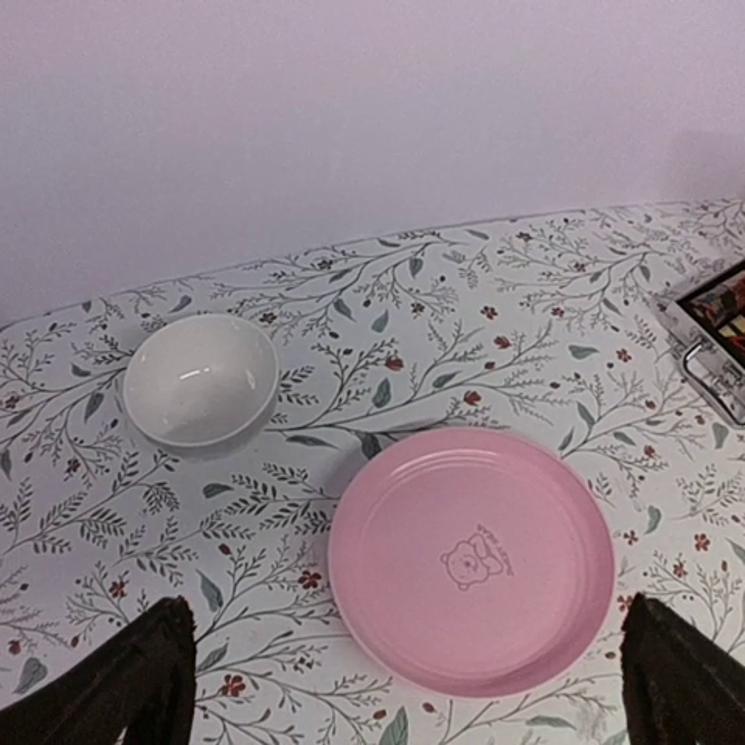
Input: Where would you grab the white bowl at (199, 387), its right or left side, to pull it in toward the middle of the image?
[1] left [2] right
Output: 2
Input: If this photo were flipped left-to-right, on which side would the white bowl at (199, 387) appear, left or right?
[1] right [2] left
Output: 1
